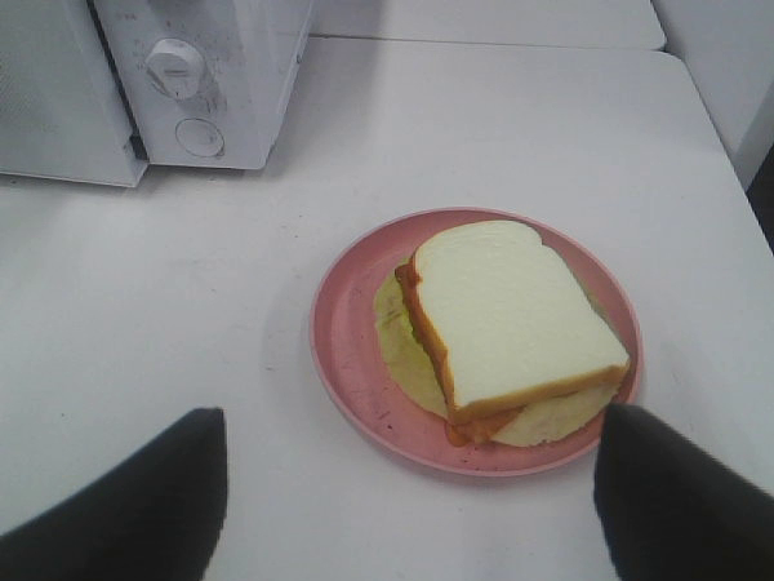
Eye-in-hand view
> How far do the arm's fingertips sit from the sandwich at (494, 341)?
9.9 inches.
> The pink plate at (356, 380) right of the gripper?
No.
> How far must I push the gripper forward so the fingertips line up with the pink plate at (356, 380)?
10.0 inches.
